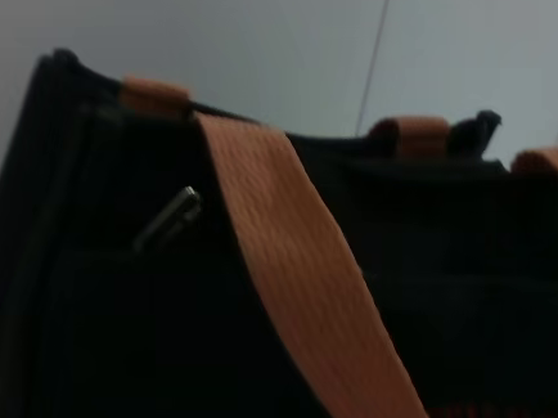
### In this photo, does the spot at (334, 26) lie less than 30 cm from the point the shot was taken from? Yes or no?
no

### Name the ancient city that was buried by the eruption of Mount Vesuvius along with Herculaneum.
Pompeii

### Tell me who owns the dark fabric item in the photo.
I can't tell who owns it from the photo.

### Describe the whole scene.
A dark fabric item that looks like a bag fills most of the view, with a wide orange strap running diagonally across it and orange loops along its top edge. A small shiny metallic piece shows on its left side. Behind it is a plain grey surface with a thin dark line.

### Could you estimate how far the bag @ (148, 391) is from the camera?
20.8 cm

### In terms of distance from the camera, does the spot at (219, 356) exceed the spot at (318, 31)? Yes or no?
no

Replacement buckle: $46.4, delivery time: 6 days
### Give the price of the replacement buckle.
$46.4

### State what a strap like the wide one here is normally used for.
Carrying or fastening things

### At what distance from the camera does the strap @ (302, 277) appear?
20.8 cm

